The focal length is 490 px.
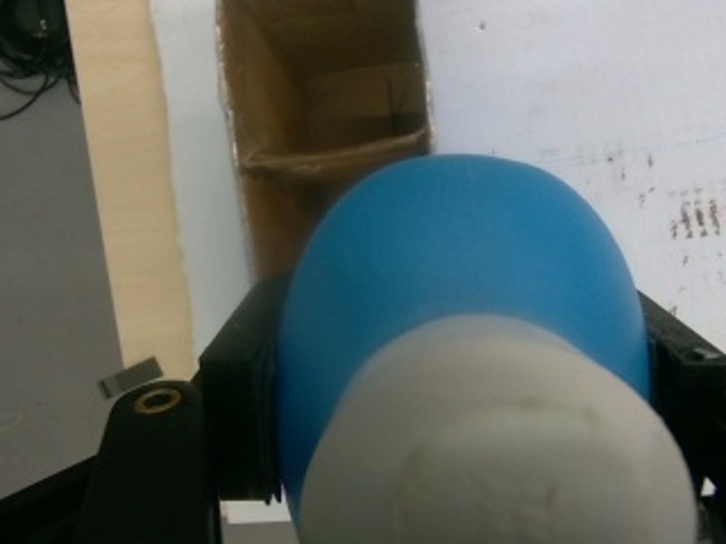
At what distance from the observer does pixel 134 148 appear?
0.46 m

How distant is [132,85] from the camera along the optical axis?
0.45 meters

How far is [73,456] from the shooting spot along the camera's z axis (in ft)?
4.01

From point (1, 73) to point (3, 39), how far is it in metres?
0.07

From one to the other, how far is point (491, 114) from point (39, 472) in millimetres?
1378

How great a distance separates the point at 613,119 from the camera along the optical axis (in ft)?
1.26

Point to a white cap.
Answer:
(497,452)

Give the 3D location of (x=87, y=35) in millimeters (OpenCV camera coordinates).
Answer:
(-248, -214, 455)

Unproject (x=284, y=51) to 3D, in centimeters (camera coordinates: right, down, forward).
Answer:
(-5.4, -15.3, 34.3)

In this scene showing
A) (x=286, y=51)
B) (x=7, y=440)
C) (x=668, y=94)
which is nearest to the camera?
(x=286, y=51)

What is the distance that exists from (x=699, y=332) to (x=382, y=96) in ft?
1.07

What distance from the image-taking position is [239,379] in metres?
0.07

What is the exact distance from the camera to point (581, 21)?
381mm

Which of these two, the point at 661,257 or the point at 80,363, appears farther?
the point at 80,363

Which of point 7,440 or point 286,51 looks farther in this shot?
point 7,440

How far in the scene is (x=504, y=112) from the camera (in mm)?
395

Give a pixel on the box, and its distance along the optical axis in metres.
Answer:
[327, 103], 0.407 metres

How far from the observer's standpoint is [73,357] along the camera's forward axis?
3.914ft

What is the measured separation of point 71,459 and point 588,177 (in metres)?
1.33
